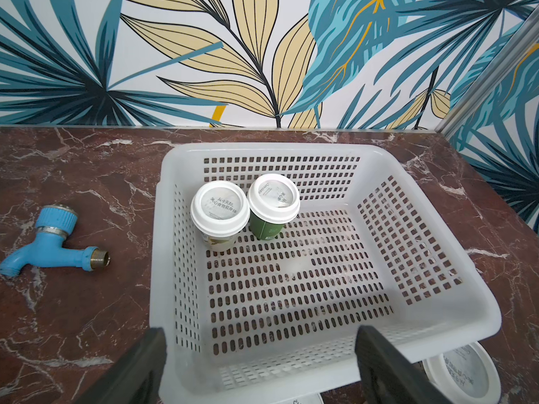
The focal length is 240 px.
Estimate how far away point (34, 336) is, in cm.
25.0
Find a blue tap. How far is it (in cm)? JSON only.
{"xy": [50, 247], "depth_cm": 28.1}
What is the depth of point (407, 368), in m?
0.07
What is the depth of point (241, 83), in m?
0.48
